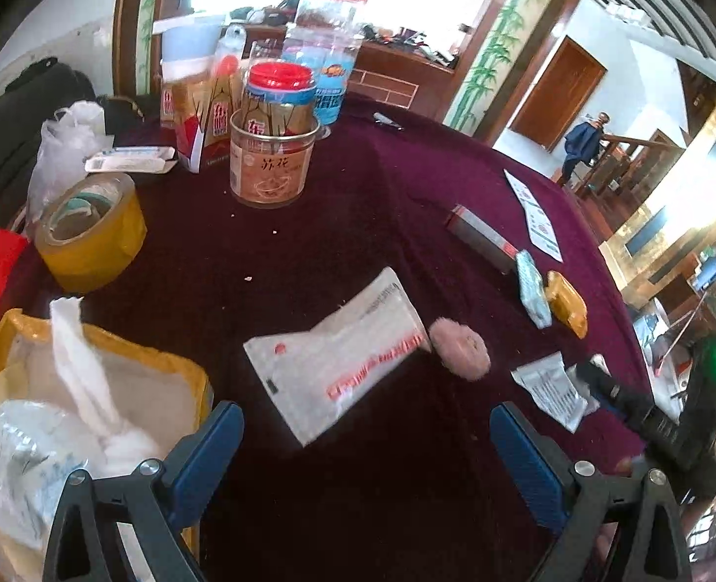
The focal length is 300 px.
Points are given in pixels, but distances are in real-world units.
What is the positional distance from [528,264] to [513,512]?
9.96 inches

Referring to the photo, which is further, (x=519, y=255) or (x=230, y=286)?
(x=519, y=255)

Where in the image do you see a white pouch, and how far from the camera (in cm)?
[338,355], 18.5 cm

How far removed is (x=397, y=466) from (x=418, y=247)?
21.1 centimetres

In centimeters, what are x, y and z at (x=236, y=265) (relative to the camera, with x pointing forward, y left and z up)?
(23.6, 10.0, 2.2)

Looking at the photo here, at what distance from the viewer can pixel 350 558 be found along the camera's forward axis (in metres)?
0.131

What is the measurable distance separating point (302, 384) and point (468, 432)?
13.2 cm

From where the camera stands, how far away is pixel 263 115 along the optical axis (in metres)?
0.209

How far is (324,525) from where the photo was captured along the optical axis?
0.465 ft

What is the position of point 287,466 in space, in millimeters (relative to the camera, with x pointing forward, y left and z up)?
(159, 44, -106)

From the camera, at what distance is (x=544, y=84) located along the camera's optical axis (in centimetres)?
294.3

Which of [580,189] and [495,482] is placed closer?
[495,482]

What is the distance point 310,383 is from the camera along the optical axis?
17.9 cm

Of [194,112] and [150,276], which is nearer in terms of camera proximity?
[150,276]

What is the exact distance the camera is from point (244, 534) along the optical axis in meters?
0.125

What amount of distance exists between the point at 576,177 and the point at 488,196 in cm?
320.9

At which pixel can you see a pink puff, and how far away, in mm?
[458, 350], 210 mm

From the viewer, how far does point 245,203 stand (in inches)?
10.90

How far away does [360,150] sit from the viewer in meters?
0.400
